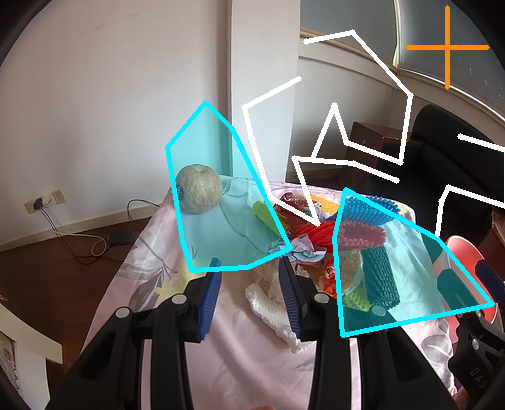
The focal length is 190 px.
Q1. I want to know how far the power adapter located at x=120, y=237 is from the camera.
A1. 34.1 inches

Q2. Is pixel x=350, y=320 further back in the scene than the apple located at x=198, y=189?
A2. no

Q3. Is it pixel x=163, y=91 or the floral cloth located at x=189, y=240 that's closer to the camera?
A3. the floral cloth located at x=189, y=240

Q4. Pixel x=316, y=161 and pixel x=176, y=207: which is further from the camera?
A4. pixel x=316, y=161

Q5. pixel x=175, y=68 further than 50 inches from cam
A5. no

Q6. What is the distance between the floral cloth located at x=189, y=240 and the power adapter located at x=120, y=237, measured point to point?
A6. 33.4 inches

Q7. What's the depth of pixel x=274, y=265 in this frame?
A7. 8.1 inches

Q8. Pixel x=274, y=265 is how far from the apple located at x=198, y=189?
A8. 6.4 inches

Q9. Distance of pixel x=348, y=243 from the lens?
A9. 5.9 inches

